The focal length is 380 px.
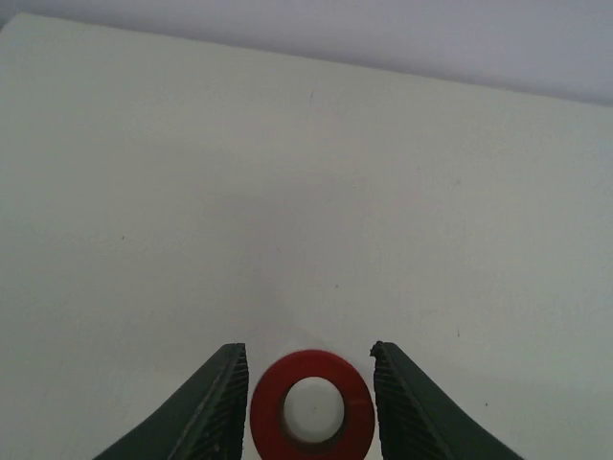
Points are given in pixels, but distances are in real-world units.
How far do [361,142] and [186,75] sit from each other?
114 millimetres

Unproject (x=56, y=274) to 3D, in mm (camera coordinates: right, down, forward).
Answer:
(-112, 18, 169)

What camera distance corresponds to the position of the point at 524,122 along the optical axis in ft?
0.72

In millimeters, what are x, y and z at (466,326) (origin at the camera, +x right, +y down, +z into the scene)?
(71, 41, 165)

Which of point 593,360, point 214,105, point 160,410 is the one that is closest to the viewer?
point 160,410

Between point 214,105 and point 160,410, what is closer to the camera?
point 160,410

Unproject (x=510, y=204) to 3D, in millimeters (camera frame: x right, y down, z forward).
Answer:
(107, -15, 194)

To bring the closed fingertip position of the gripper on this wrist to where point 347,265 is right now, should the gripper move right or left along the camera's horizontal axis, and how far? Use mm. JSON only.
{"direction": "right", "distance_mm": 19}

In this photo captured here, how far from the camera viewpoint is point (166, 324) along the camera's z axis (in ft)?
0.53

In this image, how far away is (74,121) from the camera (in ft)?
0.68

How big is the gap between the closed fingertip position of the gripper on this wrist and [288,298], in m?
0.07

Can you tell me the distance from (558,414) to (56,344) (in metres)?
0.21

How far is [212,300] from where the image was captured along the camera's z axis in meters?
0.17

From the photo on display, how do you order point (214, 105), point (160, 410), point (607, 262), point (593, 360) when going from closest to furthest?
point (160, 410) < point (593, 360) < point (607, 262) < point (214, 105)

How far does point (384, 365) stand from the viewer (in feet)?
0.27

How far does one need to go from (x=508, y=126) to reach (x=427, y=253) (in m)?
0.10

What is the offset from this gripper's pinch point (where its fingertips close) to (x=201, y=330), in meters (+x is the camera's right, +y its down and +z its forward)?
(-0.045, 0.007, 0.065)

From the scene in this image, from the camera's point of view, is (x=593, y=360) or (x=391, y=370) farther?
(x=593, y=360)

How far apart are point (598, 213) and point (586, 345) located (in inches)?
2.89

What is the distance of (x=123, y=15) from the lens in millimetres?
245

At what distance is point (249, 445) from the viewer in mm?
134

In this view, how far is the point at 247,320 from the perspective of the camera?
0.534 ft

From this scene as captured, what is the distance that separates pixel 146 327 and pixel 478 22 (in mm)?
229

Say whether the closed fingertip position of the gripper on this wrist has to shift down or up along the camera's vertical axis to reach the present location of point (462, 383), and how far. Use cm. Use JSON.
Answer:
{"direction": "down", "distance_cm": 2.8}

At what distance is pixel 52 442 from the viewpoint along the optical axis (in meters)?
0.14

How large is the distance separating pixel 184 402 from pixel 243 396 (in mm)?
31

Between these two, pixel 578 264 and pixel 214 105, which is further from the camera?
pixel 214 105
